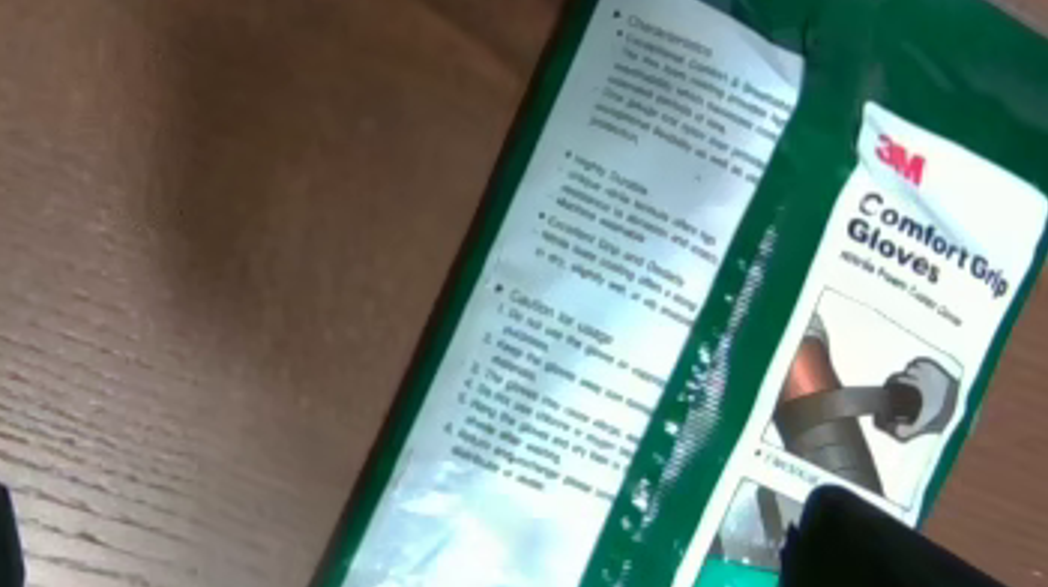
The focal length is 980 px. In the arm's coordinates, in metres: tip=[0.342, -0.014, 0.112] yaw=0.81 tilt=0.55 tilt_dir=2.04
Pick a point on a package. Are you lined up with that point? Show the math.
Package: pixel (744, 271)
Spot straight below the gripper: (278, 380)
Error right in the picture ≈ 0.105 m
Error up in the picture ≈ 0.026 m
Picture right, in the arm's axes = (cos(yaw), sin(yaw)) = (cos(0.81), sin(0.81)) = (0.689, 0.724)
Picture up, in the arm's axes = (-sin(yaw), cos(yaw)) = (-0.724, 0.689)
Move = error right · picture right + error up · picture up = 0.105 · (0.689, 0.724) + 0.026 · (-0.724, 0.689) = (0.054, 0.094) m
Goal = tip + move = (0.342, -0.014) + (0.054, 0.094) = (0.396, 0.080) m
Length of the move = √(0.054² + 0.094²) = 0.108 m
Lined up (within 0.02 m)? 0.108 ≥ 0.02, so no
